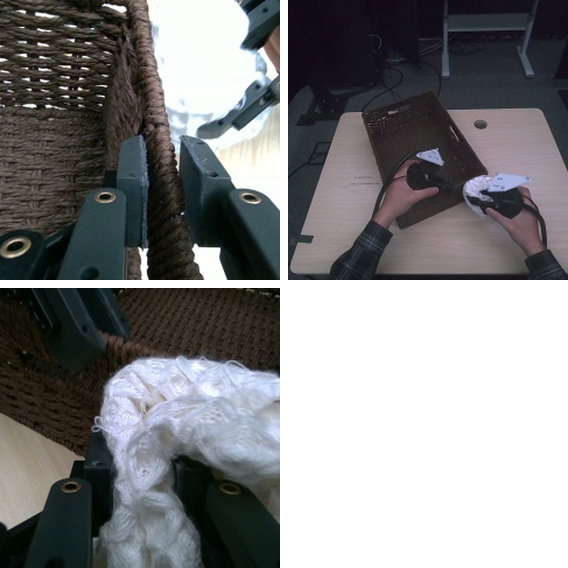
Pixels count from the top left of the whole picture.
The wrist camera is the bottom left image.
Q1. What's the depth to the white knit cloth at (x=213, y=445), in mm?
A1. 72 millimetres

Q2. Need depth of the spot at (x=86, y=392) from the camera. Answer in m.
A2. 0.152 metres

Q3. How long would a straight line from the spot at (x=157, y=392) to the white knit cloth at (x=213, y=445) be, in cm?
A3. 2.6 centimetres

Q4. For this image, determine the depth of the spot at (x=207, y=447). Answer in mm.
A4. 73 millimetres

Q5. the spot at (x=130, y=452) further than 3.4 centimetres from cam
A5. Yes

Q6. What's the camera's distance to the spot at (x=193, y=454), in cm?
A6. 7.9 centimetres

